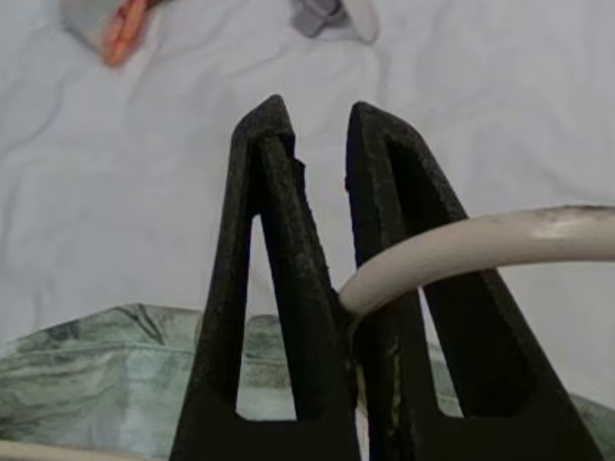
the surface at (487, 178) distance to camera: 73.2 centimetres
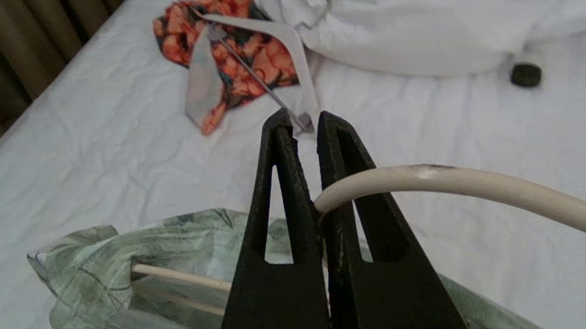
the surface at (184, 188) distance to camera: 84.7 centimetres
